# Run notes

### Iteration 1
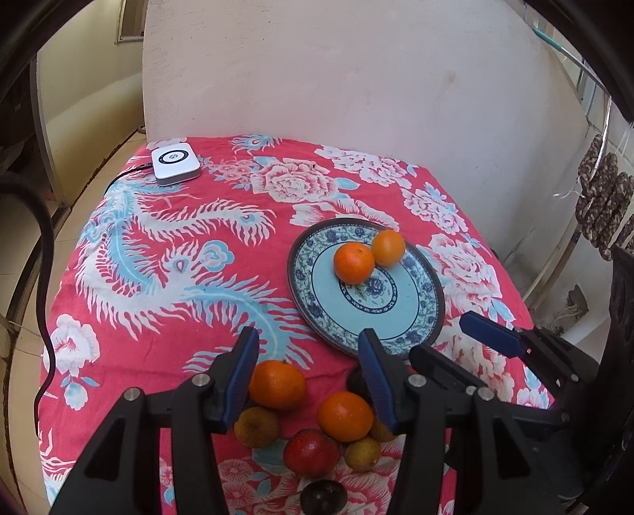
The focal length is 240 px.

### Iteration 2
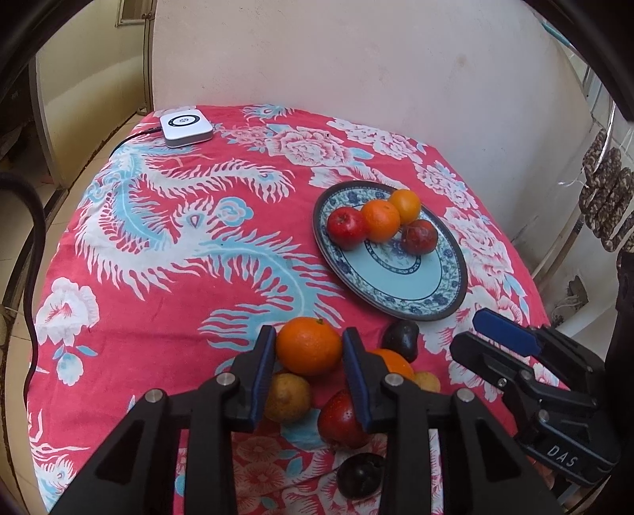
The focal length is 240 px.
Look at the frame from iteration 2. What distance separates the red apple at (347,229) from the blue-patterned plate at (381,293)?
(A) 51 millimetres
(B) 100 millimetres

A


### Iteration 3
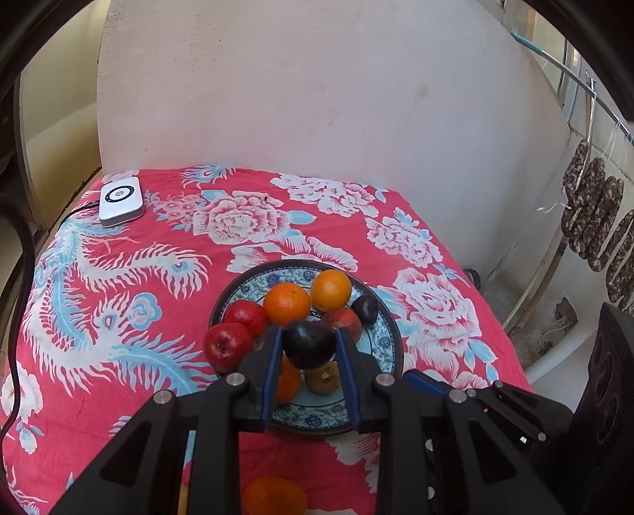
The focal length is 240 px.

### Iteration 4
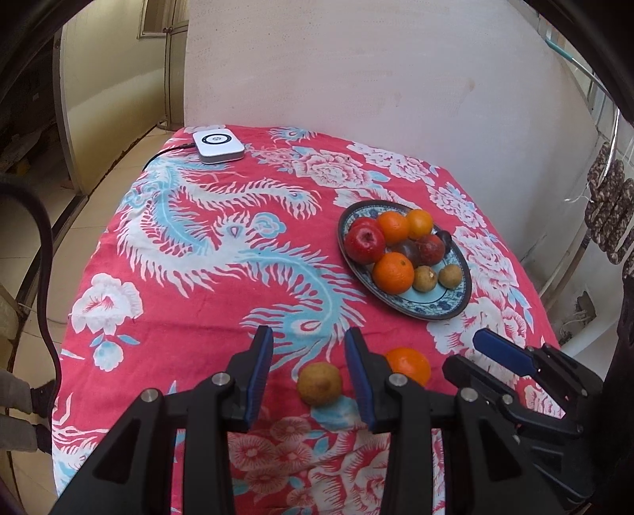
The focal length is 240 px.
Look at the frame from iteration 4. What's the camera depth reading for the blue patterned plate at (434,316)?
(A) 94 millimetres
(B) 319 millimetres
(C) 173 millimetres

C


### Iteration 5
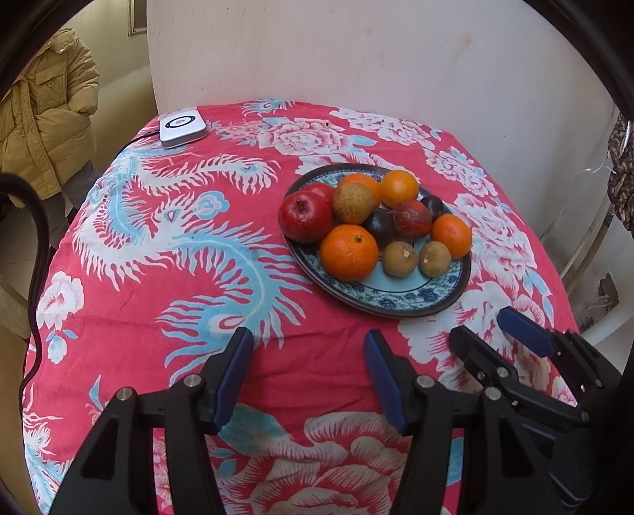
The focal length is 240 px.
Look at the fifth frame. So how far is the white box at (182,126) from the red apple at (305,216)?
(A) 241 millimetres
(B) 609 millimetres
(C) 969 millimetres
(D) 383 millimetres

A

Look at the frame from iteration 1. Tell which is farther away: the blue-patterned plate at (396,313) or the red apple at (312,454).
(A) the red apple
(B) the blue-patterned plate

B

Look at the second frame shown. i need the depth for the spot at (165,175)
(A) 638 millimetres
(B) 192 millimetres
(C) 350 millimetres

B

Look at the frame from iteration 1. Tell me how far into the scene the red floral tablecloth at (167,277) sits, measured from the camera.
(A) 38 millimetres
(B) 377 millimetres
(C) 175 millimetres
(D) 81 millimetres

C

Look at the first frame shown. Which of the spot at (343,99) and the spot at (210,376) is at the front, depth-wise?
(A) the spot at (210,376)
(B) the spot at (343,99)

A

